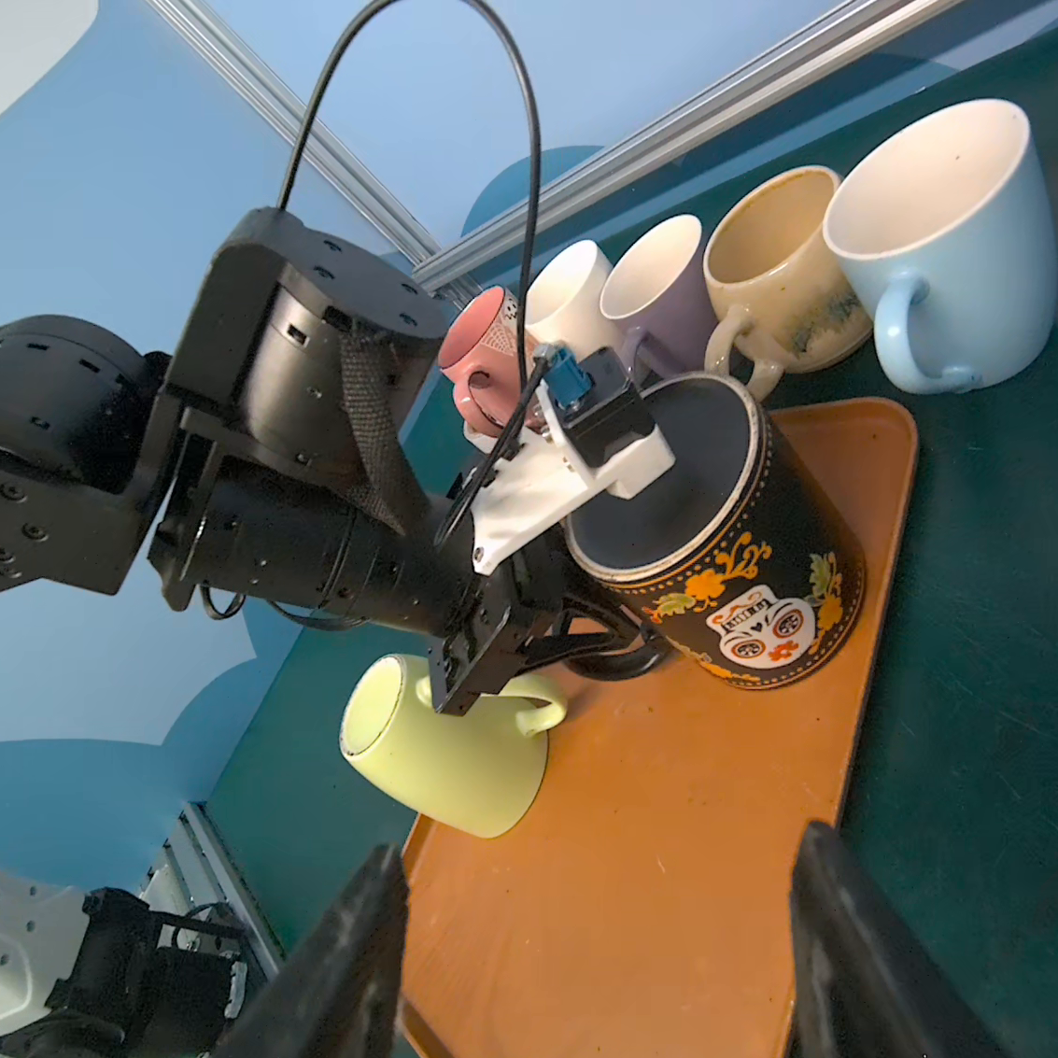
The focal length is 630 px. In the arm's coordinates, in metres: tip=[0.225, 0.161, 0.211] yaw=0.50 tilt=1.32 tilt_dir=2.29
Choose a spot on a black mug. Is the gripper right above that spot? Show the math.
Black mug: pixel (753, 581)
Spot straight below the gripper: (962, 1045)
Error right in the image ≈ -0.002 m
Error up in the image ≈ 0.131 m
Image right, in the arm's axes = (cos(yaw), sin(yaw)) = (cos(0.50), sin(0.50)) = (0.878, 0.479)
Image up, in the arm's axes = (-sin(yaw), cos(yaw)) = (-0.479, 0.878)
Move = error right × image right + error up × image up = -0.002 × (0.878, 0.479) + 0.131 × (-0.479, 0.878) = (-0.065, 0.114) m
New position = tip + move = (0.225, 0.161) + (-0.065, 0.114) = (0.160, 0.275) m
Length of the move = √((-0.065)² + 0.114²) = 0.131 m
Lined up (within 0.02 m)? 0.131 ≥ 0.02, so no
